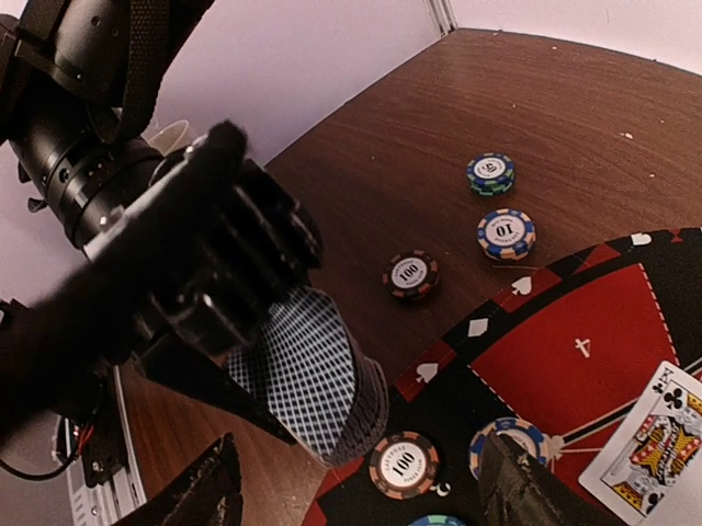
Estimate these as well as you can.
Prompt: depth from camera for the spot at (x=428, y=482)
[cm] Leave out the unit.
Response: 17.3

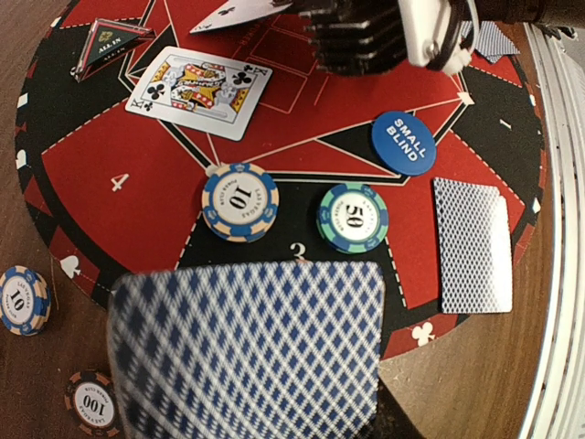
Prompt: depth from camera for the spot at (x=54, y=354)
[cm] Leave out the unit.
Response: 13.3

